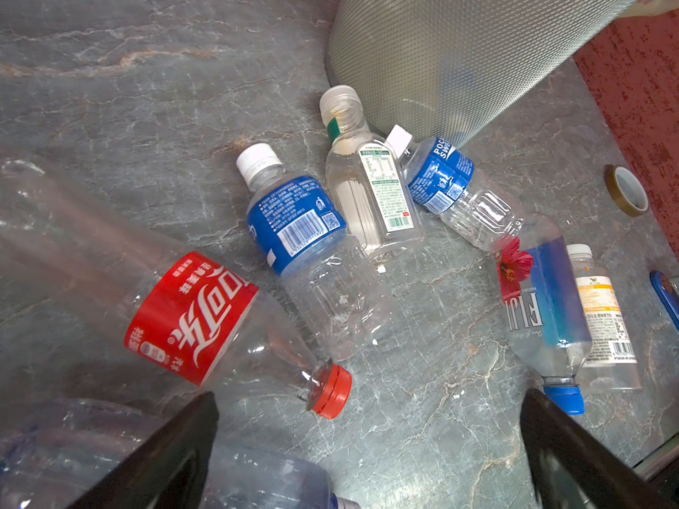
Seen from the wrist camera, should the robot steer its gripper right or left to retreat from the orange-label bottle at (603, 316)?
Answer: left
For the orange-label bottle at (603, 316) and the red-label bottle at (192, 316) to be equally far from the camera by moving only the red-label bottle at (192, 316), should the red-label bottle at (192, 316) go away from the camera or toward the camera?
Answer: away from the camera
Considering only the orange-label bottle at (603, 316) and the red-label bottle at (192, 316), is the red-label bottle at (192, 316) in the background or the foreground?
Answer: the foreground
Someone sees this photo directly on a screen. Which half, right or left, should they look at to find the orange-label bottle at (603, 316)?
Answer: right
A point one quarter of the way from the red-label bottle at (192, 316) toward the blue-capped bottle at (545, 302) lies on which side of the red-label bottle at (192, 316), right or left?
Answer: right
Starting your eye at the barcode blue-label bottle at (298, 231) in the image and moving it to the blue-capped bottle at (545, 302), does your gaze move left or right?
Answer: right
